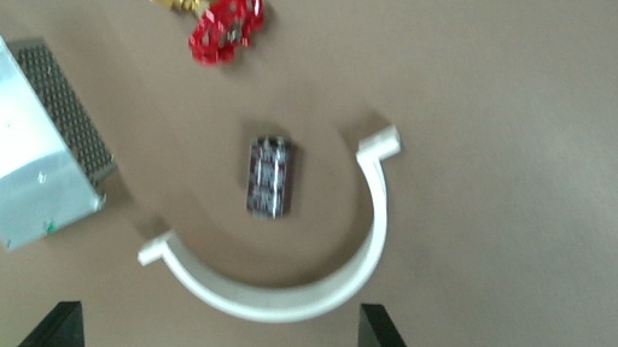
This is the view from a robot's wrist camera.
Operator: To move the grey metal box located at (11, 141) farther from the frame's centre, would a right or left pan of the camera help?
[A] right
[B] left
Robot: A
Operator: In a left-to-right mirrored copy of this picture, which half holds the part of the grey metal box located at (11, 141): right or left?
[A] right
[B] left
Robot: A
